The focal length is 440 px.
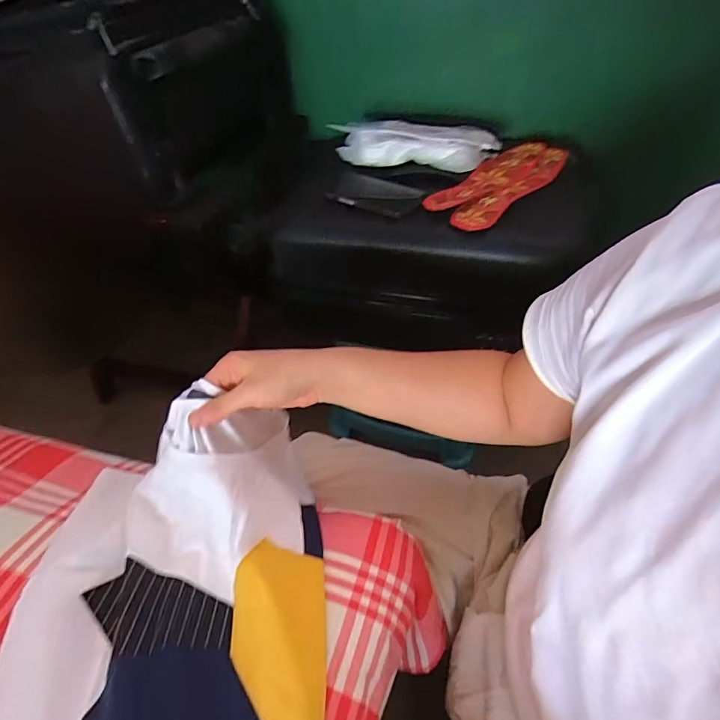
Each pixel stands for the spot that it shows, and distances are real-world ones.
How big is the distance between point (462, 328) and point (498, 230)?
0.147 metres

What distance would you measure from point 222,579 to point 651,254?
1.228 ft

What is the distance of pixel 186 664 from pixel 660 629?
0.988 ft

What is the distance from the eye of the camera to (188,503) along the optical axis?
37.6 cm

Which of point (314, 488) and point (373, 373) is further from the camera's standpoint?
point (314, 488)

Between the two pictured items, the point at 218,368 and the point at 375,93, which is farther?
the point at 375,93

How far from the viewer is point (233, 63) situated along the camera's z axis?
761mm

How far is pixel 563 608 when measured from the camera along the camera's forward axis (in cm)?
27.6

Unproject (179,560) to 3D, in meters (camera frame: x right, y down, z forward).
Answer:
(-0.150, 0.166, 0.363)

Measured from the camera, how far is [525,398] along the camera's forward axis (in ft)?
1.369

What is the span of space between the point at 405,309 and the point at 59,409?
0.928m

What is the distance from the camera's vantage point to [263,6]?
0.703m

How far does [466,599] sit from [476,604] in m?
0.051

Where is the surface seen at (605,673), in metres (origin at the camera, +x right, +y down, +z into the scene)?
(0.136, 0.175, 0.244)

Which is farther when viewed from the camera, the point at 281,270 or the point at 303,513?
the point at 281,270

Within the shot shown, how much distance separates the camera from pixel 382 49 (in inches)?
34.54

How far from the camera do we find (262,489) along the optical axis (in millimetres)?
399

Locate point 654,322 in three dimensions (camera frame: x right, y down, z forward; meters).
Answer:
(0.158, -0.020, 0.235)

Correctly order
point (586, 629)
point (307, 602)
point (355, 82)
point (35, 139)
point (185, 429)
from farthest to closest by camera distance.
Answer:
point (355, 82), point (35, 139), point (185, 429), point (307, 602), point (586, 629)

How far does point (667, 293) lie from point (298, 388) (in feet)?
0.929

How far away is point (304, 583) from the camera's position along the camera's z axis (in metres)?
0.363

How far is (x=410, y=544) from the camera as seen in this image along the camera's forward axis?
43.0cm

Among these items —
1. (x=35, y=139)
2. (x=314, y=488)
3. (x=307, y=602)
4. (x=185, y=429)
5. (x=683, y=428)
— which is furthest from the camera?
(x=35, y=139)
